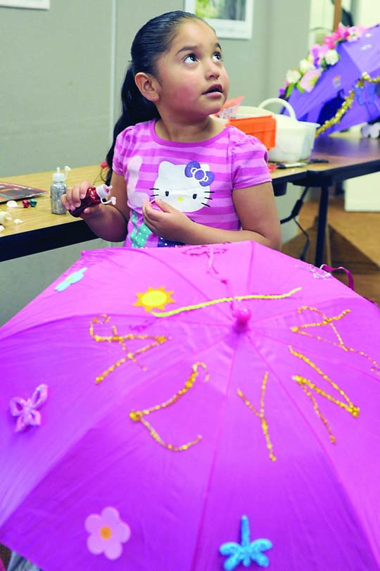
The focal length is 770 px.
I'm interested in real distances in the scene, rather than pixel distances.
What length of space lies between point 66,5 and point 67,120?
438mm

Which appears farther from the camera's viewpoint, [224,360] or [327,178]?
[327,178]

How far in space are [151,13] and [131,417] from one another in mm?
2868

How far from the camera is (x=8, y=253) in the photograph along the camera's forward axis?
1.68m

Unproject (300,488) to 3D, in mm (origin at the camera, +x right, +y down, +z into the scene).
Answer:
(131, 239, 905)

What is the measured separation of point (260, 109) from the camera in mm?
2756

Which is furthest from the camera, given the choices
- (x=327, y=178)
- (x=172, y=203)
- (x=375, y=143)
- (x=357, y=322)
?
(x=375, y=143)

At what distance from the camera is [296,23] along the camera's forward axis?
4453 mm

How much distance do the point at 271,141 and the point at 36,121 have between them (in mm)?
931

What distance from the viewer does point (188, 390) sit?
925mm

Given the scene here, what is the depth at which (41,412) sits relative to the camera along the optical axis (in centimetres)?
96

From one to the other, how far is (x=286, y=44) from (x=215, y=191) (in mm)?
2935

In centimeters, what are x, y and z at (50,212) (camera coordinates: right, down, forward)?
(-34, -18, 189)

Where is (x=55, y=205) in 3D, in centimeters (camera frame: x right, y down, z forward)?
(-33, -20, 188)

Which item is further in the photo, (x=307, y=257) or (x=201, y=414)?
(x=307, y=257)

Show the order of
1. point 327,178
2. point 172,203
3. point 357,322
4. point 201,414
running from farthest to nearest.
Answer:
point 327,178 > point 172,203 > point 357,322 > point 201,414

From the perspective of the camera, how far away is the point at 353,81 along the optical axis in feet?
10.6

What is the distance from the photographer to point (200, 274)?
1110mm

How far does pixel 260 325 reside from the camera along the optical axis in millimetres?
1017

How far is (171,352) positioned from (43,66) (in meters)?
2.24

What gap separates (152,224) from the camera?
1629 millimetres

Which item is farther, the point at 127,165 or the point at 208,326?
the point at 127,165

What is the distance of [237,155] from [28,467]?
1023mm
